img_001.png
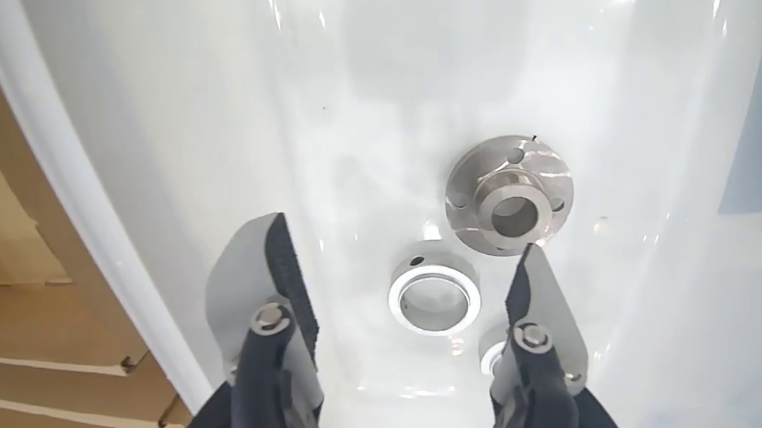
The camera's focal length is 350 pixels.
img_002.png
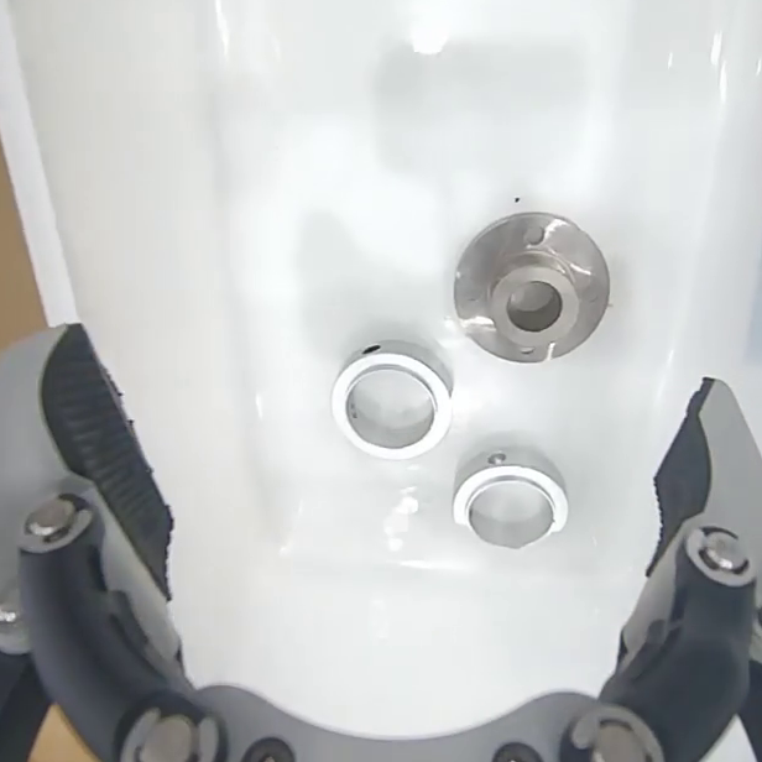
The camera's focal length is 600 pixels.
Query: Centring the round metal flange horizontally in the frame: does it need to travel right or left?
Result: left
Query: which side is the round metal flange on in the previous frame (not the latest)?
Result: right
